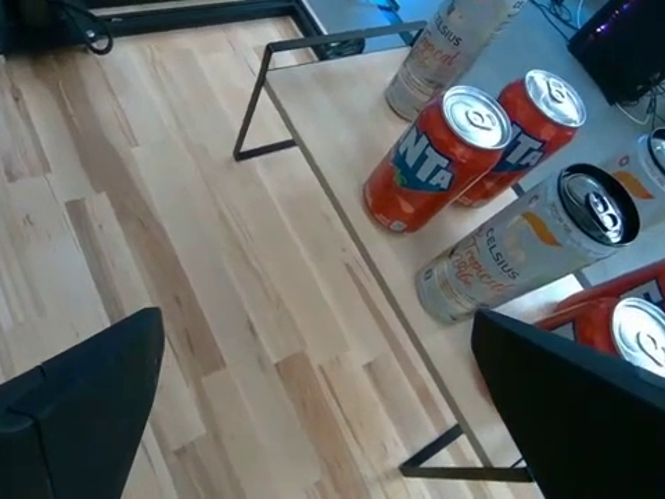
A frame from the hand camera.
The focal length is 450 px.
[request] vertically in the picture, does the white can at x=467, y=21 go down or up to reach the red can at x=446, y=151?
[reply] down
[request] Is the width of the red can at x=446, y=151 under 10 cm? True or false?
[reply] True.
